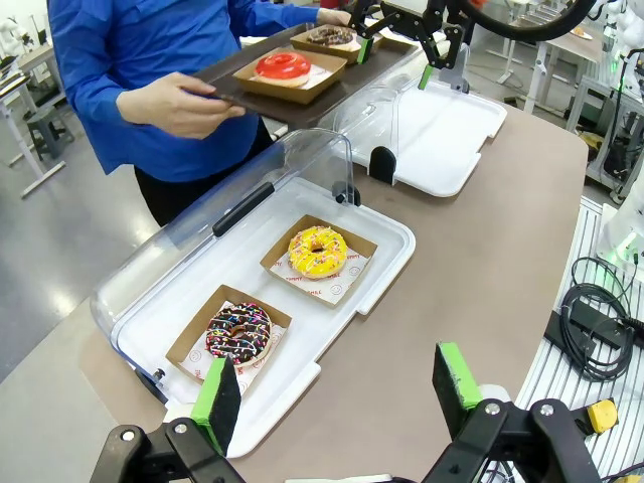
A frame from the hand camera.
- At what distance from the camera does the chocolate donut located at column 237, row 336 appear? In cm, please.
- The camera is 47 centimetres from the chocolate donut located at column 237, row 336.
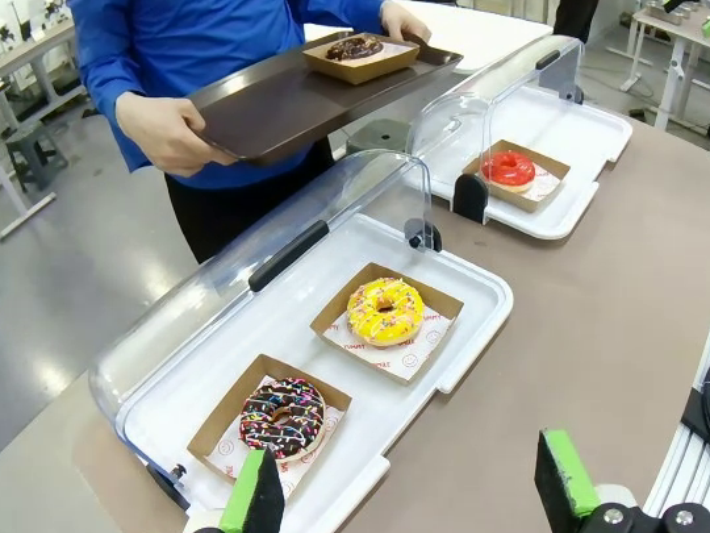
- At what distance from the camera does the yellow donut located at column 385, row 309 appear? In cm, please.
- The camera is 58 centimetres from the yellow donut located at column 385, row 309.
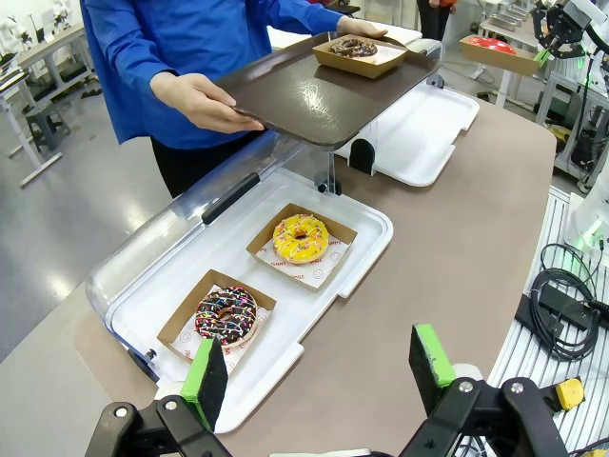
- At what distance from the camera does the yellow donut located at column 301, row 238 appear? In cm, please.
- The camera is 58 centimetres from the yellow donut located at column 301, row 238.
